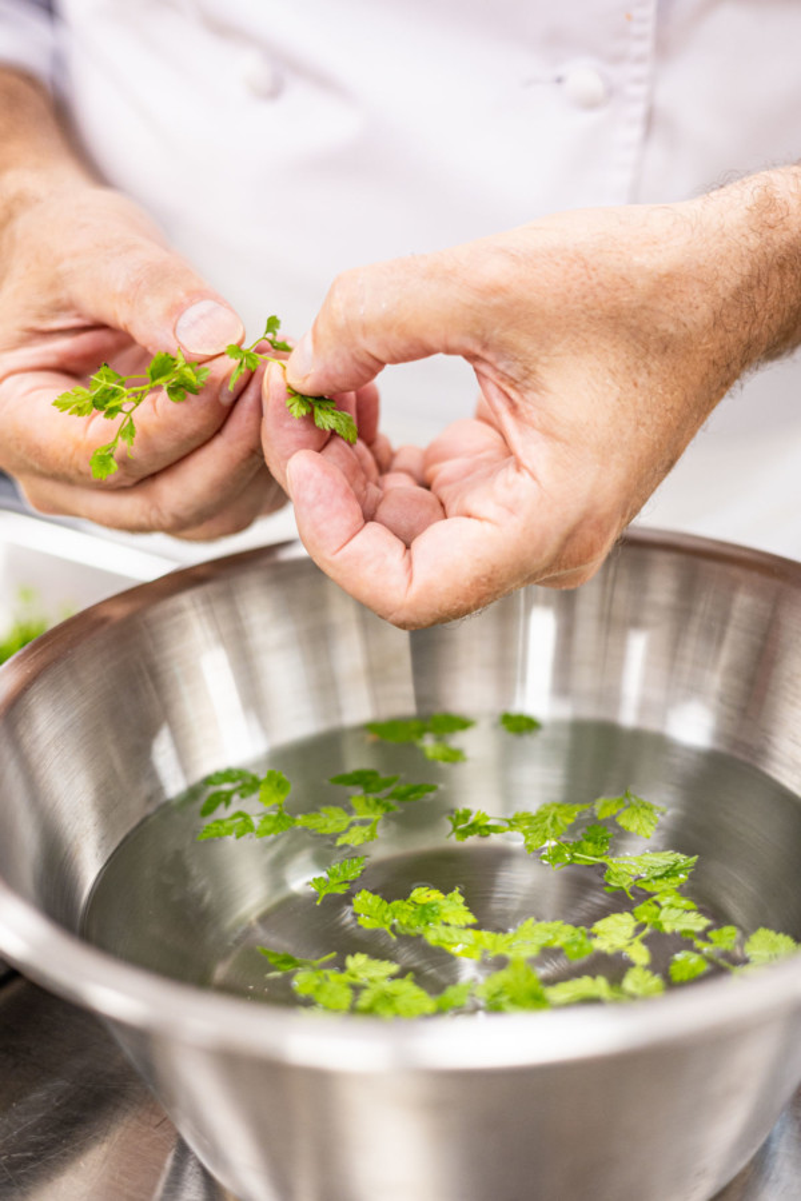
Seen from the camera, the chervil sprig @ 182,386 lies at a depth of 531 mm.
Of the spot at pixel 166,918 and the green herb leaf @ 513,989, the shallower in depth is the green herb leaf @ 513,989.
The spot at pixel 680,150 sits 643 mm from the camera.
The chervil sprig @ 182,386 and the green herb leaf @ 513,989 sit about 214 mm from each other.
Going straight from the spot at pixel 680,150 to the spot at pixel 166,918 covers 346 mm.
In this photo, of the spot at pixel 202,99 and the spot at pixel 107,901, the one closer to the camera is the spot at pixel 107,901.
